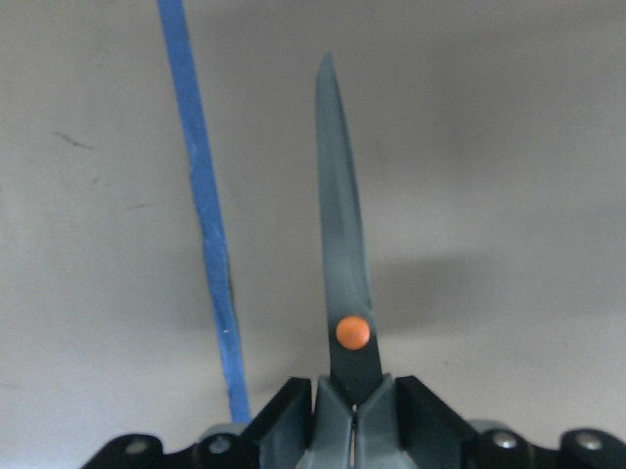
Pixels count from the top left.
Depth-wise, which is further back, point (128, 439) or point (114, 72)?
point (114, 72)

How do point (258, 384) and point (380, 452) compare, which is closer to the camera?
point (380, 452)

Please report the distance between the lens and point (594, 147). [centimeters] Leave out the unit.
19.1

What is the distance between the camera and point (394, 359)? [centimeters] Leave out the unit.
21.4

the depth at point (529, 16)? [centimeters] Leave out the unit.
18.1

